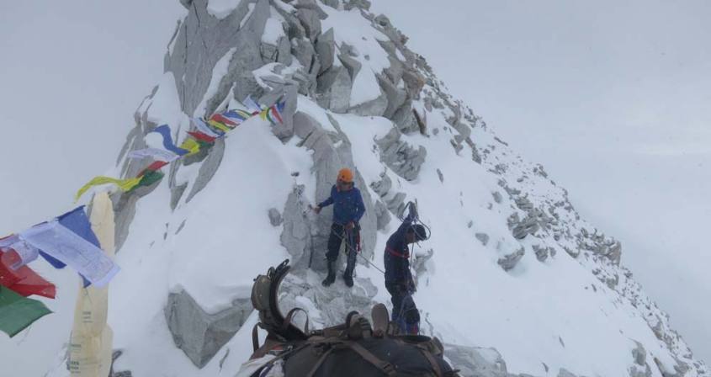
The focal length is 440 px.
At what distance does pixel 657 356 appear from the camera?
1870cm

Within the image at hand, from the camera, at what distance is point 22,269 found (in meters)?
3.33

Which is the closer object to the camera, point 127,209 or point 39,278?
point 39,278

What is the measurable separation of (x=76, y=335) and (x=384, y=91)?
1393 centimetres

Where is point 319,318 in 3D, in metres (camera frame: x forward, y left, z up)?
(6.29, 0.52, -1.86)

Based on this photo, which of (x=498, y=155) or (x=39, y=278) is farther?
(x=498, y=155)

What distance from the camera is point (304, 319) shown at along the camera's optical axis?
18.7 ft

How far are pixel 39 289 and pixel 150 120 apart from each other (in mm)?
11031

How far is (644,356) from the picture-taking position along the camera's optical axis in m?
16.4

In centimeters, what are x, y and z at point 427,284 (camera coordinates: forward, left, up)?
(1052, -173, -228)

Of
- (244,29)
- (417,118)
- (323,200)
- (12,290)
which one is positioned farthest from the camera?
(417,118)

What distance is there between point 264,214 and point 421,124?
13848 mm

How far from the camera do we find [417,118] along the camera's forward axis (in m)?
20.1

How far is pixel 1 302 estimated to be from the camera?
3186 millimetres

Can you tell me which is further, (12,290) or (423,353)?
(12,290)

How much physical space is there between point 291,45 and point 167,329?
30.3 feet

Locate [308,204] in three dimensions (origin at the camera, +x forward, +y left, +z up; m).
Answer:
(7.95, 0.85, -0.30)

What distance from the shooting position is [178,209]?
29.6 ft

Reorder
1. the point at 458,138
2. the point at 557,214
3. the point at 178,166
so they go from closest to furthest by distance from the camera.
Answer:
the point at 178,166 → the point at 458,138 → the point at 557,214

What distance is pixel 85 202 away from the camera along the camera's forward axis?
558 inches

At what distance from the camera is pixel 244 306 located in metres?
6.50

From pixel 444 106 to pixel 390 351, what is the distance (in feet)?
85.4

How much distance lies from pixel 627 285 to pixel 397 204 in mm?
27433
